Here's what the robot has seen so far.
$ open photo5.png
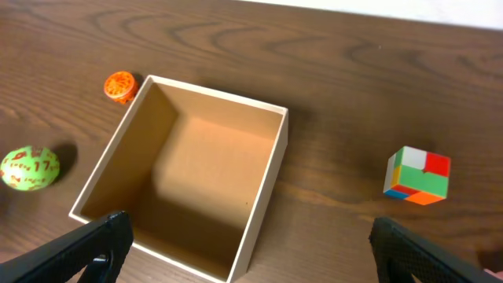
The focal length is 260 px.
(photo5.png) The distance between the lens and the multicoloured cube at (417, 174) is 11.1 inches.
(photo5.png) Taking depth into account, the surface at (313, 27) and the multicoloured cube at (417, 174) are 11.6 inches apart.
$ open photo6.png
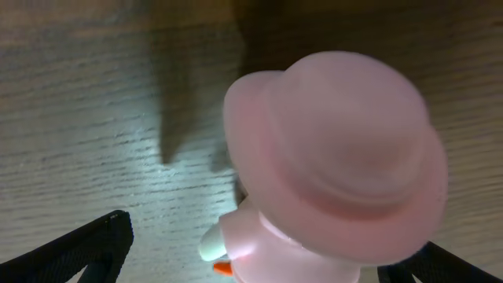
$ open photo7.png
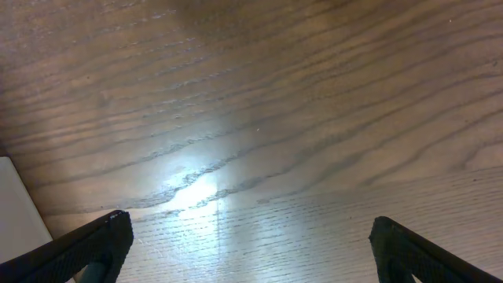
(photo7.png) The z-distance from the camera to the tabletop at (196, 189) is 7.8 inches.
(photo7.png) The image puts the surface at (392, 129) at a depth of 7.1 inches.
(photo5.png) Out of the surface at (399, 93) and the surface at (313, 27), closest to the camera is the surface at (399, 93).
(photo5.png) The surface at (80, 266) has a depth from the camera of 2.8 inches.
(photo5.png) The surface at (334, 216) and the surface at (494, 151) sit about 8.8 inches from each other.
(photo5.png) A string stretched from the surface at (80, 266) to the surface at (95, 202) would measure 10.2 inches.
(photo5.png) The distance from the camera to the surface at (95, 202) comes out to 11.4 inches.
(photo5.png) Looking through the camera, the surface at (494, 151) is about 12.8 inches away.
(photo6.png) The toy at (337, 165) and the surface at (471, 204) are 4.1 inches apart.
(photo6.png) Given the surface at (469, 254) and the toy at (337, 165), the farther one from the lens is the surface at (469, 254).
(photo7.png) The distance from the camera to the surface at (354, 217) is 8.1 inches.
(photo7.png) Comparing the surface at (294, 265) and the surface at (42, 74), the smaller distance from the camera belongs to the surface at (42, 74).
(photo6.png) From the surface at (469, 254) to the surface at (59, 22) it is 9.0 inches.
